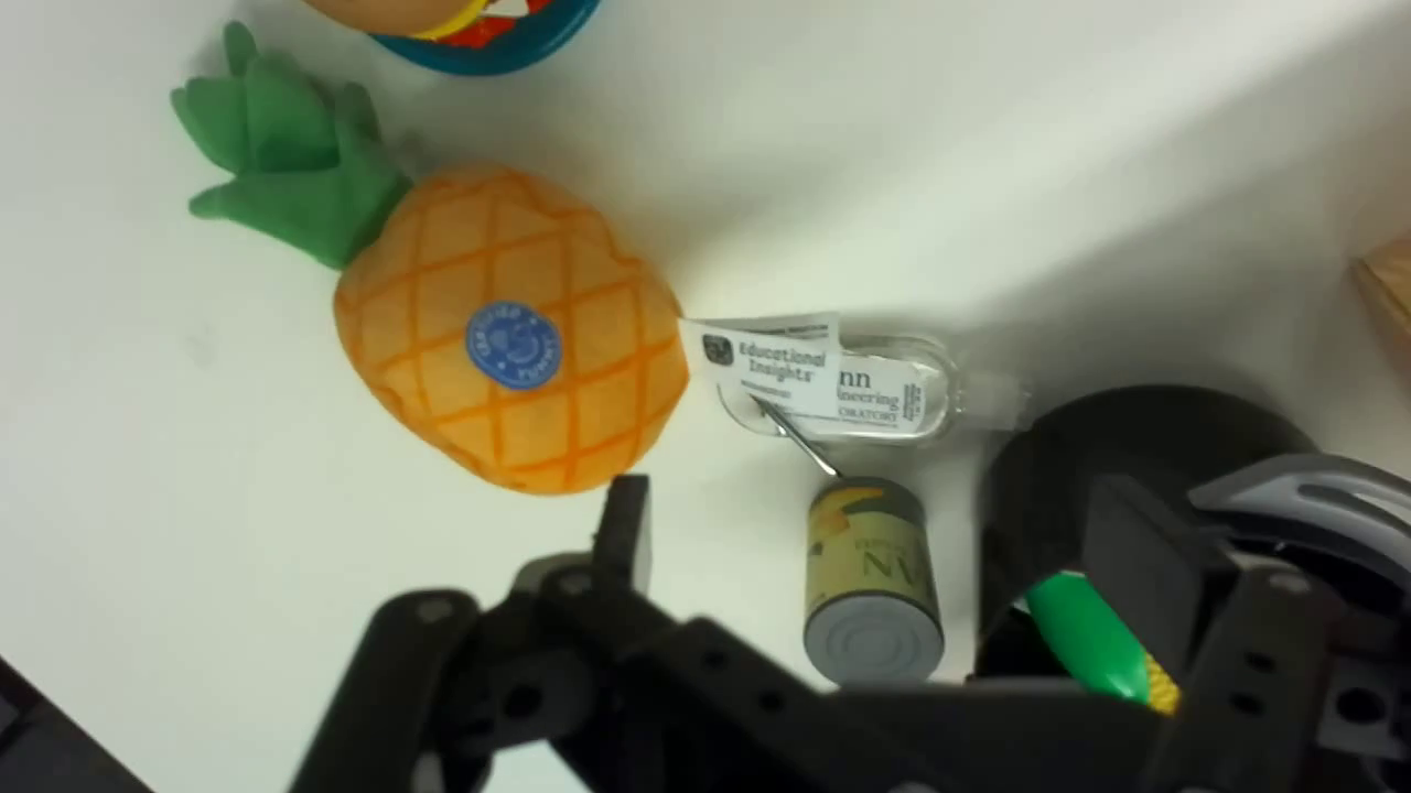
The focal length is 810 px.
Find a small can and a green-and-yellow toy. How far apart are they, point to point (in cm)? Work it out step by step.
Small can: at (870, 573), depth: about 25.4 cm
Green-and-yellow toy: at (1090, 639), depth: about 25.5 cm
Gap across the image: about 7.3 cm
Depth gap = 25.5 - 25.4 = 0.1 cm
Total distance = sqrt(gap across the image^2 + depth gap^2) = sqrt(7.3^2 + 0.1^2) = 7.3 cm
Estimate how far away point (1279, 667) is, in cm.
9.0
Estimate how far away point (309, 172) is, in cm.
22.3
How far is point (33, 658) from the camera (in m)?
0.426
